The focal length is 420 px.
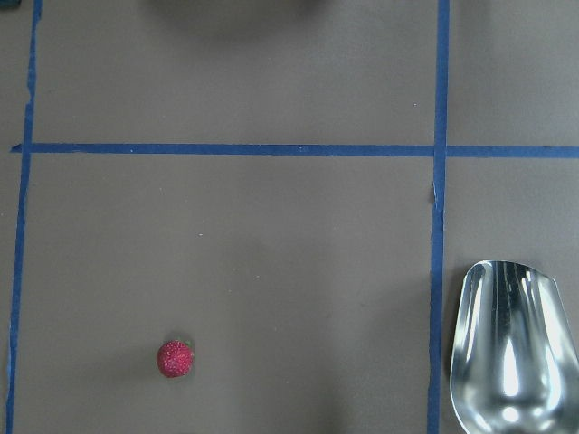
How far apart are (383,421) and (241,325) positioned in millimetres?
150

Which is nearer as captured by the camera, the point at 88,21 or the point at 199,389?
the point at 199,389

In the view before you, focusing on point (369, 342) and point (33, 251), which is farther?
point (33, 251)

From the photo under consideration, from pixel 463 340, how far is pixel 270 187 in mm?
210

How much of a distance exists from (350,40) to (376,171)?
0.124 metres

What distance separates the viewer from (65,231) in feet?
1.352

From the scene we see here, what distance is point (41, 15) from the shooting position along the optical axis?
16.86 inches

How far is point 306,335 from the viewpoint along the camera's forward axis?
14.84 inches

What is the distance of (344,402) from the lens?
0.369 metres

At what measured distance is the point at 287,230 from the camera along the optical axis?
38.4 cm

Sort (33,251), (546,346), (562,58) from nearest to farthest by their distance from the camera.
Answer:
(546,346) → (562,58) → (33,251)

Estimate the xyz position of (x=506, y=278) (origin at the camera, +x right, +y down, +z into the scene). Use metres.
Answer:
(0.178, 0.052, 0.346)

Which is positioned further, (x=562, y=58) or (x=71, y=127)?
(x=71, y=127)

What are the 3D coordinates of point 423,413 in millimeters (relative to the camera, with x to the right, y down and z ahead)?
(115, 171, 360)

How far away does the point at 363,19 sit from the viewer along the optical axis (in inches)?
15.14

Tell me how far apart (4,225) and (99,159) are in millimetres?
121

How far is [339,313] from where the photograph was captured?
374mm

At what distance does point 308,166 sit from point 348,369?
185 millimetres

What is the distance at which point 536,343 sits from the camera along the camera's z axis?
332mm

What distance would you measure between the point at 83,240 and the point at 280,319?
0.683 feet

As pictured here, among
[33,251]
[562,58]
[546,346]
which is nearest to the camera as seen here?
[546,346]

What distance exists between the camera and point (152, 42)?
16.16 inches

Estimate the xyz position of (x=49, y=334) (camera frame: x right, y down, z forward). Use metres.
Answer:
(-0.236, 0.116, 0.409)
